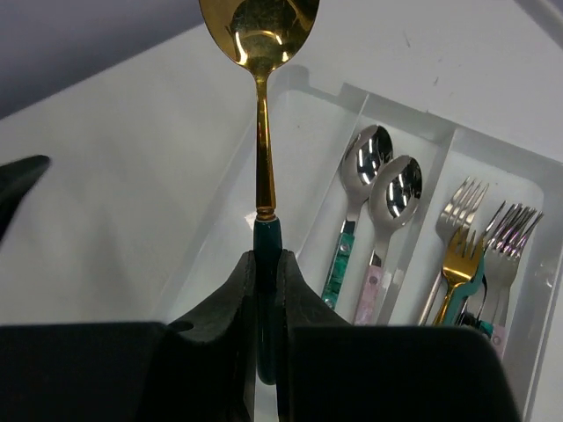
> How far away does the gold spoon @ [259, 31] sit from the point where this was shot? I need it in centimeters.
The gold spoon @ [259, 31] sits about 11.8 cm away.
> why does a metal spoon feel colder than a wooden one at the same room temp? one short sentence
Metal conducts heat away from your hand faster than wood does.
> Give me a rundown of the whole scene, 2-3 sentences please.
A dark gripper is holding a piece of cutlery with a gold top and a dark green handle above a white divided tray. The tray sits on a pale surface and has spoons in one compartment and forks in another. Part of a dark object shows at the left edge.
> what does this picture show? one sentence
A robot gripper holds a gold and green spoon over a white cutlery tray containing spoons and forks.
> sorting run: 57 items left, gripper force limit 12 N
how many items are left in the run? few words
57 items left
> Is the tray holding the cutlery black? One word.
White
